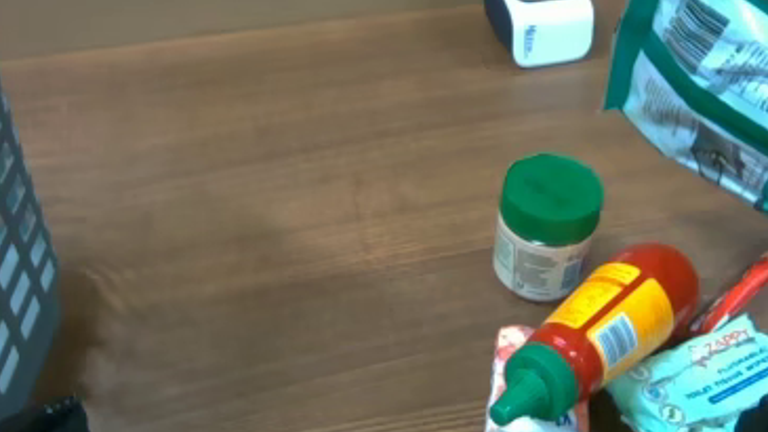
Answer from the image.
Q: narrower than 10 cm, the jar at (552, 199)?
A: Yes.
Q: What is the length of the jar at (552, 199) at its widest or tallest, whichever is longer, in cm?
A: ~10.0 cm.
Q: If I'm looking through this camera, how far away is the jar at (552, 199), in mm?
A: ~440 mm.
